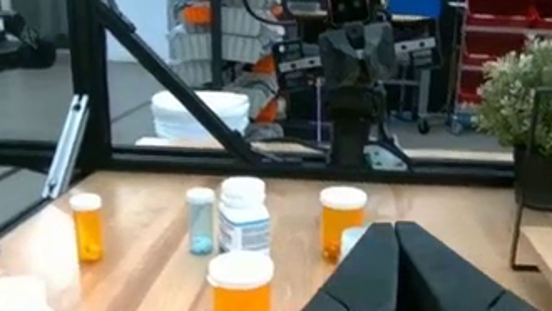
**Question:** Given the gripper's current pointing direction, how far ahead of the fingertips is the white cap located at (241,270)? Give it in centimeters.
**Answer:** 22.7 cm.

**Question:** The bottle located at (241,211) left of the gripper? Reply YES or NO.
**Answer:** YES.

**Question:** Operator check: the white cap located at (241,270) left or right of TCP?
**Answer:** Left.

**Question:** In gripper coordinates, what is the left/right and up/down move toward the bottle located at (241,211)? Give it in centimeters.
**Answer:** 9.8 cm to the left; 16.6 cm down.

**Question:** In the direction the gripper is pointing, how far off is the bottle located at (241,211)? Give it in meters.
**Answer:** 0.335 m.

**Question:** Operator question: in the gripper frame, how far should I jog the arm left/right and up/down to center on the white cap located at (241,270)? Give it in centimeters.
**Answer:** 7.9 cm to the left; 15.6 cm down.

